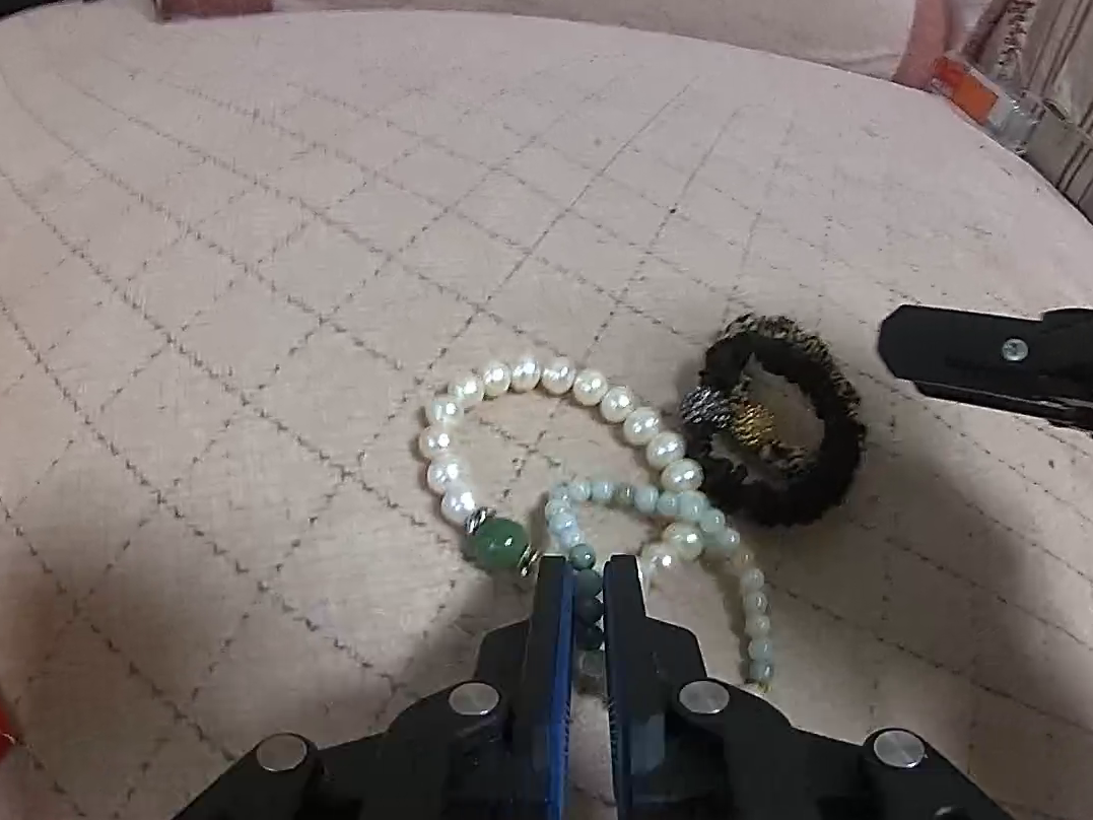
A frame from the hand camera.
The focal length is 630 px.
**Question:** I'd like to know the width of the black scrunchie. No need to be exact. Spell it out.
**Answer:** two inches

